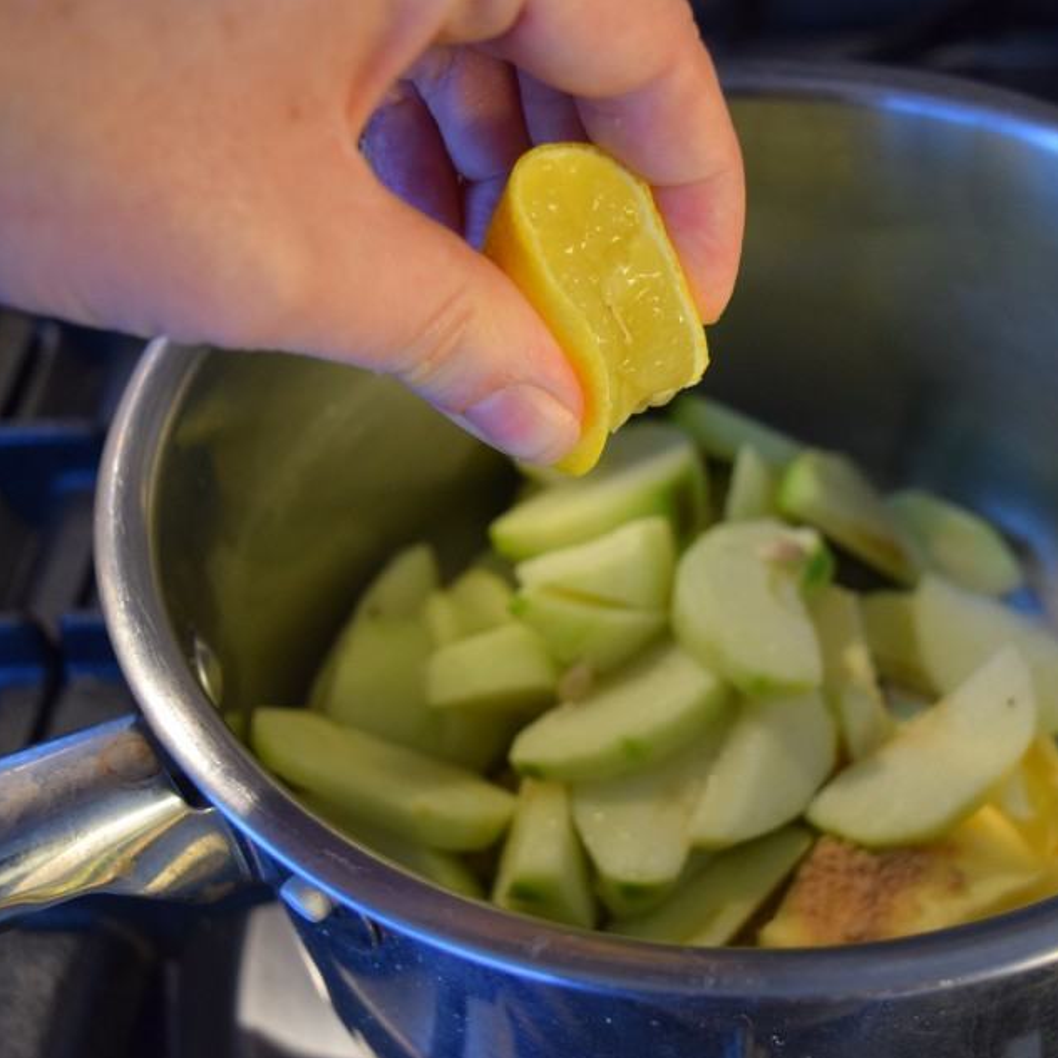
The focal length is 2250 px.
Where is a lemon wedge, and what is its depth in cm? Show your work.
Location: (598, 283)
Endpoints: (551, 143), (647, 407)
Apparent size = √((647 − 551)² + (407 − 143)²) = 281 px
Physical size ≈ 4.7 cm
Depth = focal length × physical size ÷ apparent size = 2250 × 4.7 ÷ 281 = 37.6 cm
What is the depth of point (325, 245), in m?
0.31
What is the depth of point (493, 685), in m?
0.46
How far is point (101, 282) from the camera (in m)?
0.31
